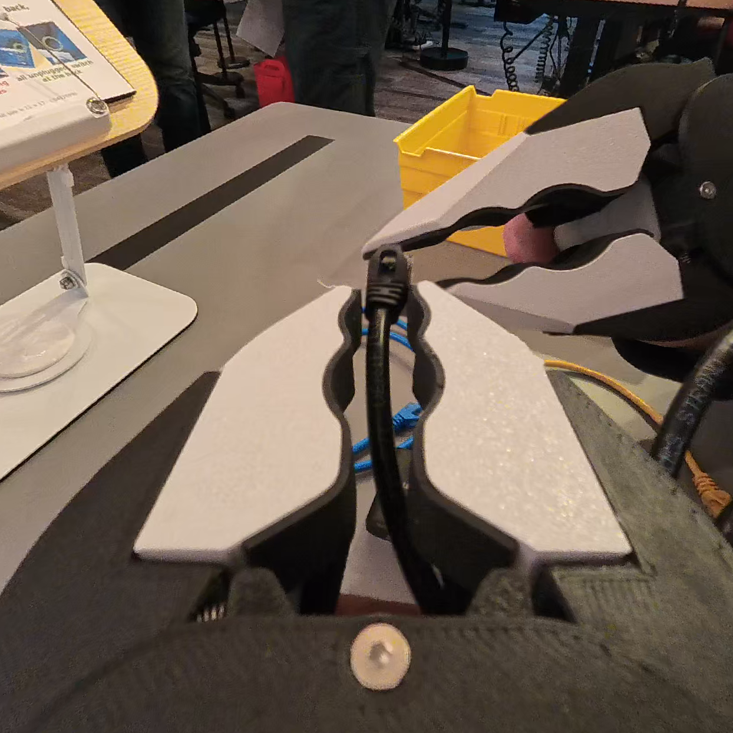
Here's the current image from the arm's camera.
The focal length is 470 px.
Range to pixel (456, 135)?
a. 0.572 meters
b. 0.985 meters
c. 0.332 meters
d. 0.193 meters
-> a
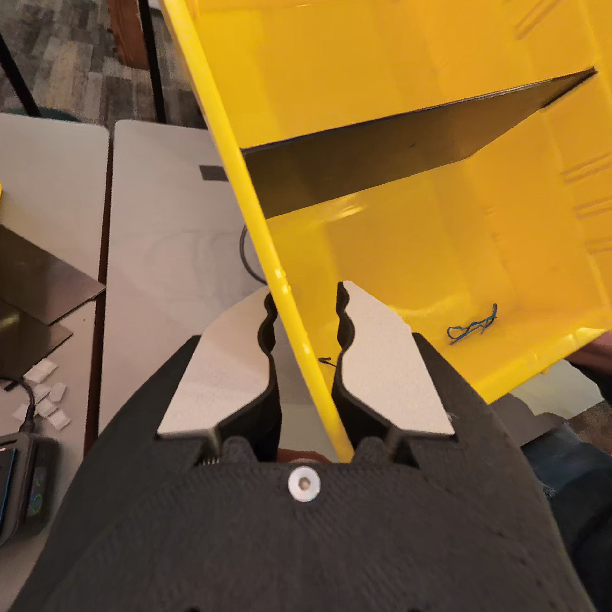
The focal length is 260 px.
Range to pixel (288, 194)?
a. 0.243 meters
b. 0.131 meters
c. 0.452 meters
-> b
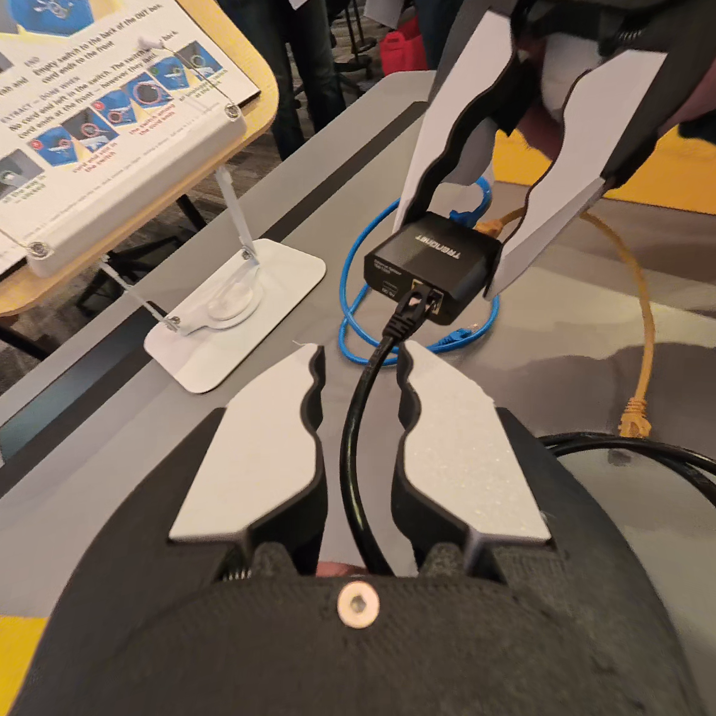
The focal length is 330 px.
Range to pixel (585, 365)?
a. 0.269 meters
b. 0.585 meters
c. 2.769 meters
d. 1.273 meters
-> a
